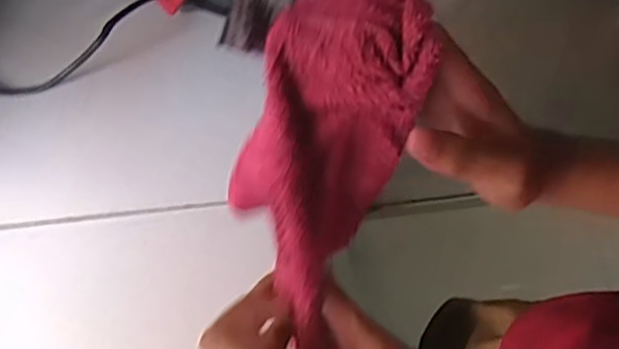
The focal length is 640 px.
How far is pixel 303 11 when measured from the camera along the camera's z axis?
11.71 inches

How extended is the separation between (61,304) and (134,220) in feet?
0.310

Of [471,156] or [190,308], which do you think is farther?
[190,308]

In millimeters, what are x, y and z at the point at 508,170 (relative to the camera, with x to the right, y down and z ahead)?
(97, -2, 305)

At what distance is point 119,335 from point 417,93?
0.405 meters

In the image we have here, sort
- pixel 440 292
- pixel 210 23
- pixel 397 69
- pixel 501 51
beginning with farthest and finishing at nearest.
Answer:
pixel 501 51 → pixel 440 292 → pixel 210 23 → pixel 397 69

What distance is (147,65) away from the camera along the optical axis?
0.675 meters

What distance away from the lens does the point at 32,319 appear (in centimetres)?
56.8

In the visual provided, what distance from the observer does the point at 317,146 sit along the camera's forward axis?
11.93 inches

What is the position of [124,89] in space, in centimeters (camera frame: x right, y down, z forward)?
(-19.5, -9.0, 67.4)

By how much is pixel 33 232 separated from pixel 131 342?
0.132 m

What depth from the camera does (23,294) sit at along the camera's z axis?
0.570 meters

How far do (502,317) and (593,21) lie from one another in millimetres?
1516

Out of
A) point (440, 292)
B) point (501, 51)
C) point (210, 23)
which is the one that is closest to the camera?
point (210, 23)

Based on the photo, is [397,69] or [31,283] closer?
[397,69]

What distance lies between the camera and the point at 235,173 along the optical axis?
18.84 inches

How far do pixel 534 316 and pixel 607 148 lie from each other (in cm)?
23.0

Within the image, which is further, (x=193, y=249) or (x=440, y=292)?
(x=440, y=292)

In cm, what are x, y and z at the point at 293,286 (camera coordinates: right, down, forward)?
(-0.8, 5.3, 30.3)

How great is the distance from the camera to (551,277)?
1186mm

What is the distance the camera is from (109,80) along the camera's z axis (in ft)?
2.199

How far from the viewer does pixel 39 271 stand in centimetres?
57.3

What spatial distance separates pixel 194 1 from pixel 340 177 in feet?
1.383
